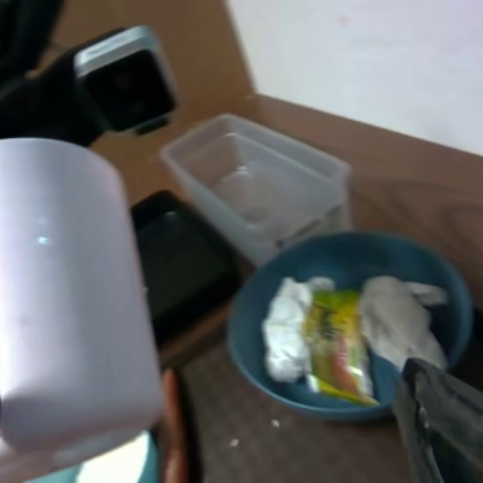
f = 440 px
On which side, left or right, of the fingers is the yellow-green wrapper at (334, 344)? Right!
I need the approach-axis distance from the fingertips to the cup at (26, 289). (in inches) I'd say 1.3 inches.
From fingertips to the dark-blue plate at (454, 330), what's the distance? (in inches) 12.6 inches, roughly.
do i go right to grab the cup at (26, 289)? no
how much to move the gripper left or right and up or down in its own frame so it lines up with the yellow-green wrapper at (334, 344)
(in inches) It's 5.1 inches right and 7.0 inches down in the gripper's frame.
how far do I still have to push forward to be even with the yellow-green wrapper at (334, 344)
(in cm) The yellow-green wrapper at (334, 344) is 24.6 centimetres ahead.
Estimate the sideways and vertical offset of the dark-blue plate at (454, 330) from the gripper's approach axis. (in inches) The in-plane displacement from the gripper axis to the dark-blue plate at (454, 330) amounts to 8.1 inches right and 5.2 inches down.
